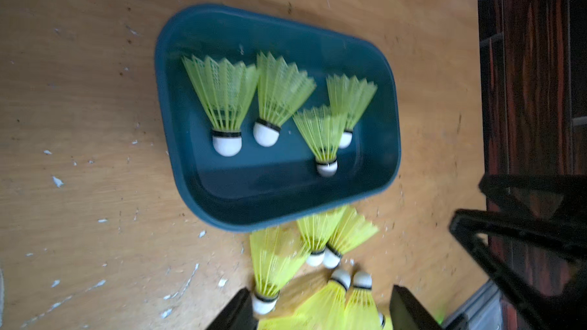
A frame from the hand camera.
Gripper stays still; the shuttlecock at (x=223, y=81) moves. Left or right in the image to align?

Right

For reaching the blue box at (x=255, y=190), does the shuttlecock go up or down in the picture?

Down

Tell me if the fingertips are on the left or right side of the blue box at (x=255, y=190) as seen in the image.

Right

